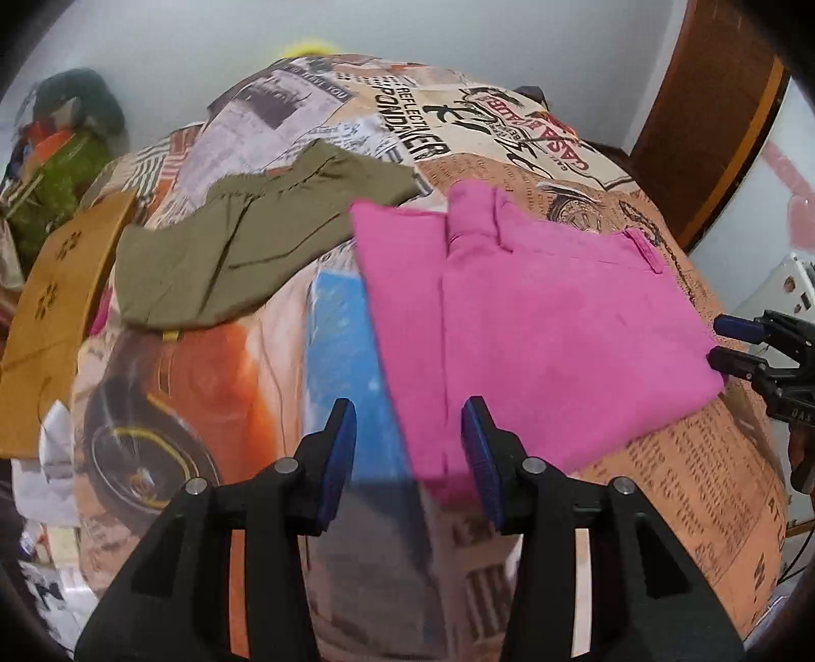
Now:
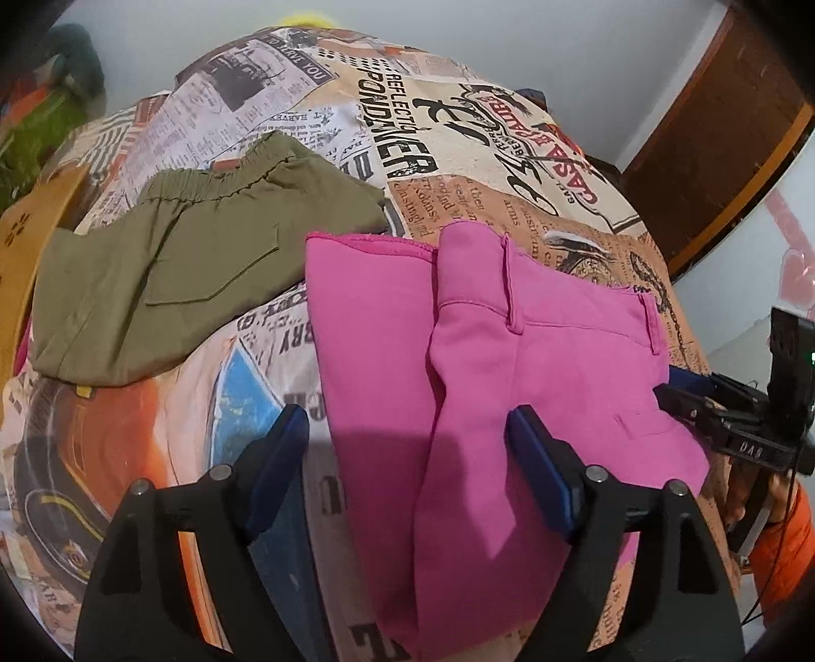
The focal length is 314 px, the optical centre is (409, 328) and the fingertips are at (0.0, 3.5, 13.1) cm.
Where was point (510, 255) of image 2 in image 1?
[498, 198]
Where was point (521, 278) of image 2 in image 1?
[508, 215]
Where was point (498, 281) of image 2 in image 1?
[489, 217]
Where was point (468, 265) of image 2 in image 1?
[466, 209]
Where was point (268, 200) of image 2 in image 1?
[322, 189]
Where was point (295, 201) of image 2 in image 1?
[345, 186]
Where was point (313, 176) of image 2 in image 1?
[358, 166]
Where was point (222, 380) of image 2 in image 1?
[313, 286]
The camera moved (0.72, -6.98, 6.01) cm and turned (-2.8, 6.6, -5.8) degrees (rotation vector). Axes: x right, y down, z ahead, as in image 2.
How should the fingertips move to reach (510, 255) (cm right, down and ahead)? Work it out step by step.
Same point in image 1: (498, 198)
Lens distortion: too large to triangulate
Depth ≈ 14.1 cm
Right of the camera ≈ 4.8 cm
Down from the camera ≈ -3.5 cm
Offset = (right, down, depth) - fingertips = (4.8, -3.5, 14.1) - (0.0, 3.5, 13.1) = (4.8, -7.0, 1.0) cm
Between the fingers? no
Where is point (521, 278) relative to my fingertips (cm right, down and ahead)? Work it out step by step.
Same point in image 1: (508, 215)
Lens distortion: too large to triangulate
Depth ≈ 14.2 cm
Right of the camera ≈ 5.4 cm
Down from the camera ≈ -2.4 cm
Offset = (right, down, depth) - fingertips = (5.4, -2.4, 14.2) - (0.0, 3.5, 13.1) = (5.4, -5.9, 1.1) cm
Between the fingers? no
